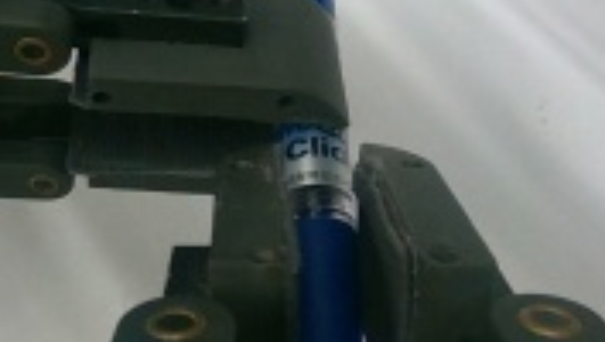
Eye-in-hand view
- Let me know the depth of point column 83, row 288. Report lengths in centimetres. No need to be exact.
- ~22 centimeters.
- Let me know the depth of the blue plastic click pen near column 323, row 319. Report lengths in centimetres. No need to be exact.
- ~9 centimeters.
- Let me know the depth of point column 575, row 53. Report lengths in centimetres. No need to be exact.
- ~20 centimeters.
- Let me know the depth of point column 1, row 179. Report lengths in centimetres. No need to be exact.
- ~13 centimeters.
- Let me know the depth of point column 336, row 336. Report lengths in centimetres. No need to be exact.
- ~9 centimeters.
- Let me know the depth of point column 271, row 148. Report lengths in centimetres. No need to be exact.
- ~11 centimeters.
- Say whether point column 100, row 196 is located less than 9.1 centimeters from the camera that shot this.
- No.
